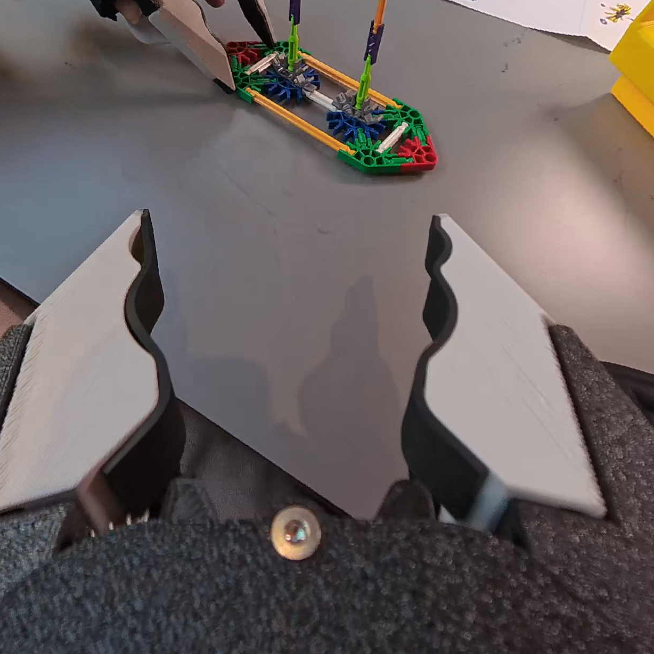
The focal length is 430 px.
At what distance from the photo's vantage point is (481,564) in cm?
5.6

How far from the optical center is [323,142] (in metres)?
0.246

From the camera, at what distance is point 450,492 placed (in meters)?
0.076

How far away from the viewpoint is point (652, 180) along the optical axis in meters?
0.279

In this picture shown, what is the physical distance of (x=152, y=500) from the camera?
0.258 ft

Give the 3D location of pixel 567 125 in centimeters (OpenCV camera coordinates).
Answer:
(16.3, -14.1, 28.8)

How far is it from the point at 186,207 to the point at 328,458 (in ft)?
0.491

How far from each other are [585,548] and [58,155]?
0.285m

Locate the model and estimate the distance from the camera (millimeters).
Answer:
[332,106], 254 millimeters

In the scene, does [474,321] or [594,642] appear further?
[474,321]

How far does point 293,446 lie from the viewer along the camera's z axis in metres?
0.198

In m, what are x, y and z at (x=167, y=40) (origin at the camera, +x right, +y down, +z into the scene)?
(-0.100, -0.179, 0.233)

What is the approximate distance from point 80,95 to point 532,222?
0.963 ft

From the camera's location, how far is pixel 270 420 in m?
0.200

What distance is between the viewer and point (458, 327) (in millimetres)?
92

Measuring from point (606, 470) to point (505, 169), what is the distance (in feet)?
0.796
